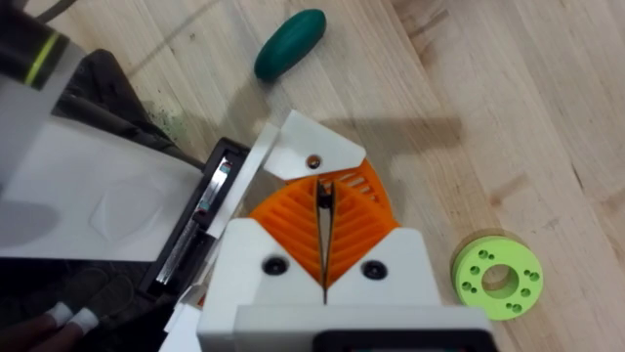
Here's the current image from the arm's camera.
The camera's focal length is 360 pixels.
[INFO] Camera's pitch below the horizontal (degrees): 82°
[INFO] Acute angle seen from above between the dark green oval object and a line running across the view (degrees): 43°
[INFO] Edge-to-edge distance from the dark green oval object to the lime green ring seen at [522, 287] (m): 0.246 m
